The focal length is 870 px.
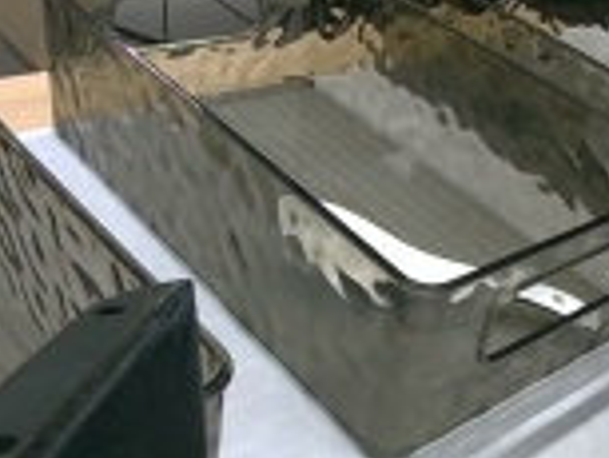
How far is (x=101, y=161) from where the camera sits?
1.319 ft

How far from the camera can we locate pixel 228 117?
470 mm

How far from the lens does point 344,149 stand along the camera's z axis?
45.3 cm

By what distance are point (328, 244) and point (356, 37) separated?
232 mm

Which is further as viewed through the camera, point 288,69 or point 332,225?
point 288,69

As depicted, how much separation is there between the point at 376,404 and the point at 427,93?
0.21 meters

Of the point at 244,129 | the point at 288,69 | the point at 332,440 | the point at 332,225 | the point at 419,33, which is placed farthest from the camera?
the point at 288,69

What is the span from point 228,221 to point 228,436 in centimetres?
7.6

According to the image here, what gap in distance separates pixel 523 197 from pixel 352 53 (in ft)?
0.44

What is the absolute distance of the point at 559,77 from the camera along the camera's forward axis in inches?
16.44

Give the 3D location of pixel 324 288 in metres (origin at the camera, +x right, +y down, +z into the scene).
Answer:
(0.007, 0.019, 0.277)

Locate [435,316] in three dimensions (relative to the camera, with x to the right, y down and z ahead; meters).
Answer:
(0.038, 0.025, 0.248)

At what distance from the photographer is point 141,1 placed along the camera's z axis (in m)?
0.45

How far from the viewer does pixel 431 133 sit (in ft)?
1.45

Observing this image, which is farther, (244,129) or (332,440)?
(244,129)

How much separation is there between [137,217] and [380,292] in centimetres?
16.6

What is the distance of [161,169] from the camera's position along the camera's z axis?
0.35 meters

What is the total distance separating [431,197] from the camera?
1.396ft

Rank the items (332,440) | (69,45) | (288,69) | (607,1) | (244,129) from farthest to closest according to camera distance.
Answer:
(607,1) > (288,69) > (244,129) > (69,45) > (332,440)

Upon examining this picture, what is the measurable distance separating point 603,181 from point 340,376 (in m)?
0.15

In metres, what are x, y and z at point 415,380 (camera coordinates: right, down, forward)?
(0.035, 0.046, 0.263)

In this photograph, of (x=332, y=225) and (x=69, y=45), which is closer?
(x=332, y=225)

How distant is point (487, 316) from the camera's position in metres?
0.27
